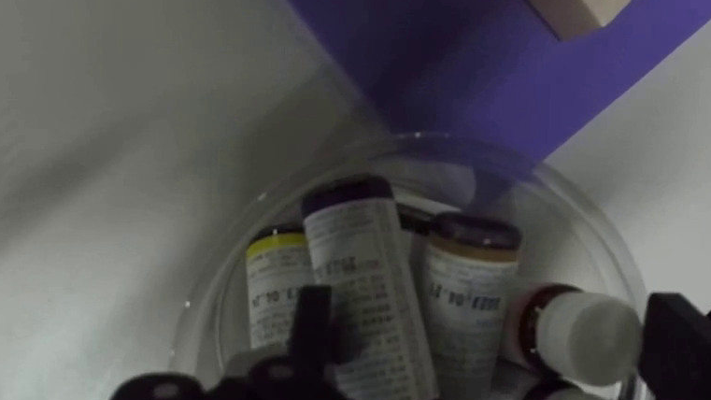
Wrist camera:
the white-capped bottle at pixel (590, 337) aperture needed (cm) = 2.1
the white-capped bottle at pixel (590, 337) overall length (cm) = 3.3
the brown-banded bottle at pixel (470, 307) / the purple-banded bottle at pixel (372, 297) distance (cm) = 2.5
